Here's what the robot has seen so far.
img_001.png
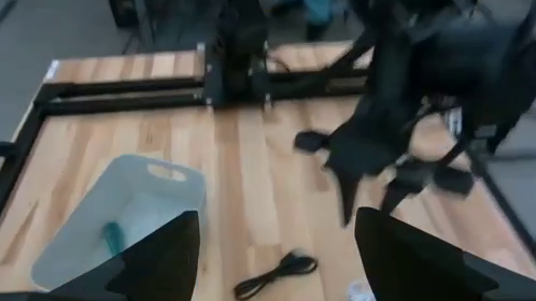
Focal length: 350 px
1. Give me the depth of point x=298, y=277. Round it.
~43 cm
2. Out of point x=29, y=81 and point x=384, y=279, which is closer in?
Point x=384, y=279
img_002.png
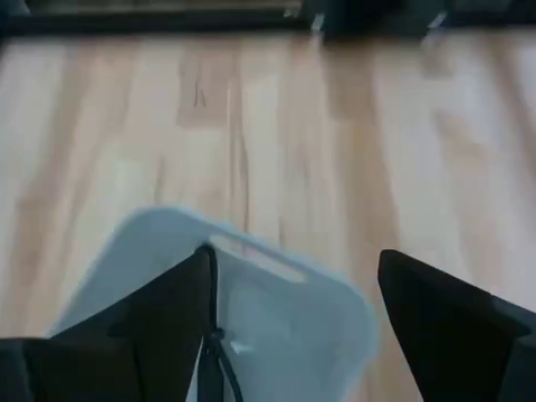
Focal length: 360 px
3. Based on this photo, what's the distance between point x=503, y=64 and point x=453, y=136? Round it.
~10 cm
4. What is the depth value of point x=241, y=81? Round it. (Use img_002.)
~33 cm
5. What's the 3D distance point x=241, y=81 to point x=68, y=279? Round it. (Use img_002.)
~22 cm
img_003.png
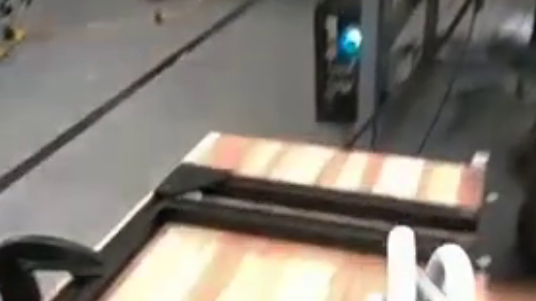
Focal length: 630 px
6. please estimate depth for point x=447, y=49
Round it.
~292 cm
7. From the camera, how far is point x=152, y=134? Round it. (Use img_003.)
~266 cm
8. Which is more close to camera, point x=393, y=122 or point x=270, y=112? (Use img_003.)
Point x=393, y=122
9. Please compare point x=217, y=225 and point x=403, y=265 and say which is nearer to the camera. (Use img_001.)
Point x=403, y=265
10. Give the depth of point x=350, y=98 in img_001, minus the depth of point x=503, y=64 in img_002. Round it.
35 cm
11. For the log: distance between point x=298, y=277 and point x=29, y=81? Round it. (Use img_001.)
~226 cm
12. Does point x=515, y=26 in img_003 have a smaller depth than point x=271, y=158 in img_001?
No
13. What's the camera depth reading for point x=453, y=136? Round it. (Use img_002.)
~30 cm
